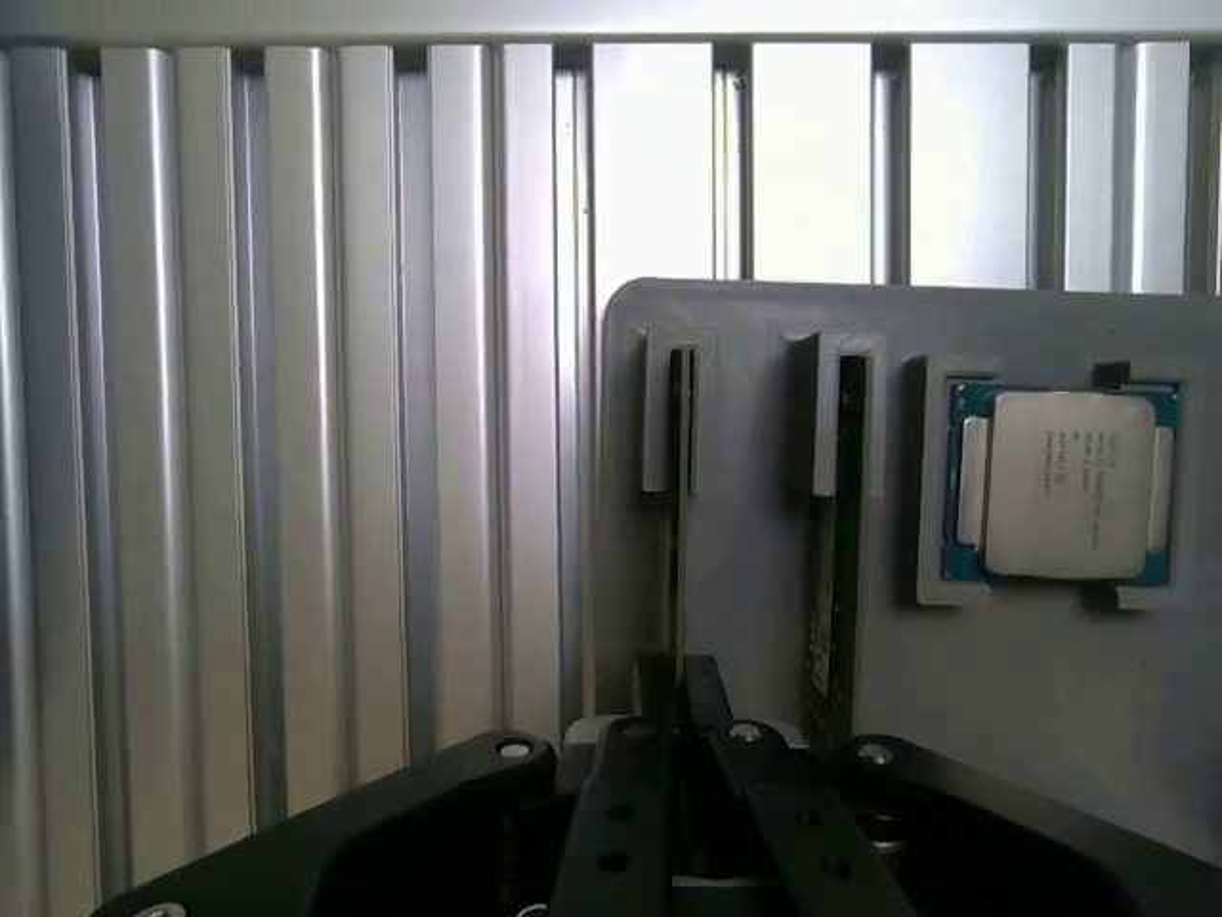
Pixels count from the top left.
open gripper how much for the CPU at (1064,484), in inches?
2.0 in
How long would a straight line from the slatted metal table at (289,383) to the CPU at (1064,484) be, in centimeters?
18.6 cm
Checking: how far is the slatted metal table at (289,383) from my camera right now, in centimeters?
18.8 cm
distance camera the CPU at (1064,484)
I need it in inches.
6.6 in
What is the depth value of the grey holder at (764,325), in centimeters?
18.1 cm
